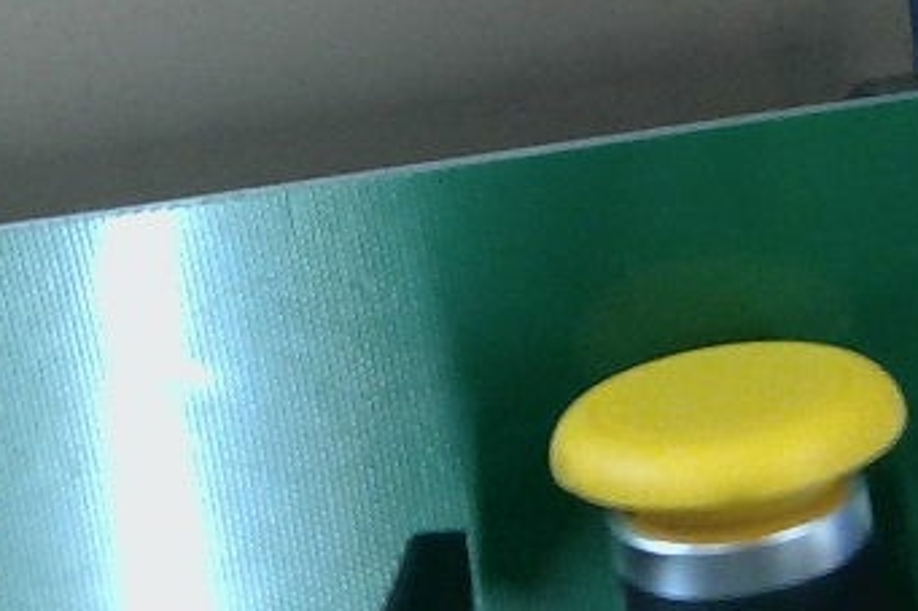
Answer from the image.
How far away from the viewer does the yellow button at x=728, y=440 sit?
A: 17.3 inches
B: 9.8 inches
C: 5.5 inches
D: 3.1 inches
C
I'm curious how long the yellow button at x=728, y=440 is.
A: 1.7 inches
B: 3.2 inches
A
